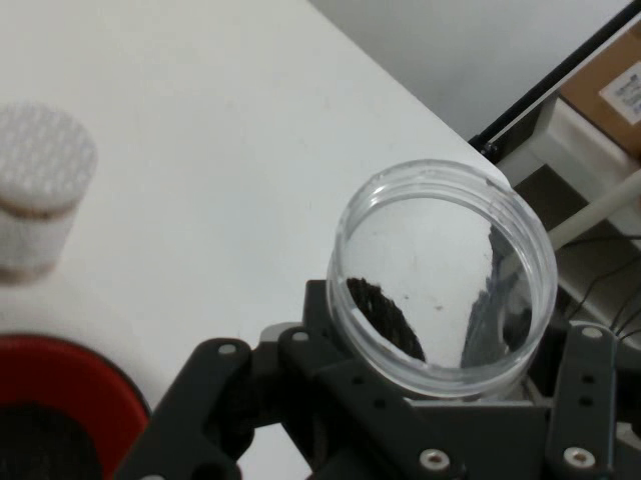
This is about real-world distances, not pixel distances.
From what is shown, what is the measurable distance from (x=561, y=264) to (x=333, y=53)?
84.9cm

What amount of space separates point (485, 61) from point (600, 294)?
61.4 centimetres

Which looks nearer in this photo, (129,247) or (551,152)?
(129,247)

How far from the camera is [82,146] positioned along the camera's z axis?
14.63 inches

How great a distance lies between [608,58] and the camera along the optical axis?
119.4 centimetres

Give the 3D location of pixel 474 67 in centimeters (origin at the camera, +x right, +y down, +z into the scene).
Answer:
(29.1, -32.9, 116.3)

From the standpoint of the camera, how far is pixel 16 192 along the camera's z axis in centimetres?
34.0

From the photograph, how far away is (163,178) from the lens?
1.759 feet

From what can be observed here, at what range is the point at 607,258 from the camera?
1484mm

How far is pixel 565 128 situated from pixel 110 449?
3.612 ft

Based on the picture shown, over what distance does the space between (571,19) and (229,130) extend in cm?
73.3

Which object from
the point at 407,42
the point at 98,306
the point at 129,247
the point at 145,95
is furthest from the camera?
the point at 407,42

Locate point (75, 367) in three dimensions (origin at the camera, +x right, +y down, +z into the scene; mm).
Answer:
(-148, 77, 367)

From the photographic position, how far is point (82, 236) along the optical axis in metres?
0.470

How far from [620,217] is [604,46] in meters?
0.335

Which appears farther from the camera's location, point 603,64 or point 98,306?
point 603,64

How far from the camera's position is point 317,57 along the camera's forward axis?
0.747 metres

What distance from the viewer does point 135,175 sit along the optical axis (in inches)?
20.56

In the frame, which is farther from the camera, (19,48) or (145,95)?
(145,95)

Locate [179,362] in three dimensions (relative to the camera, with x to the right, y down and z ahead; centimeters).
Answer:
(-10.7, 9.4, 46.1)

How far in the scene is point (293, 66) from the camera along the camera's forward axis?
713 millimetres

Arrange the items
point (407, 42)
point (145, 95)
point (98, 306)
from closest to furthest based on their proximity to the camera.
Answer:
point (98, 306), point (145, 95), point (407, 42)

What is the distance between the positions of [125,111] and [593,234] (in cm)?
108.2
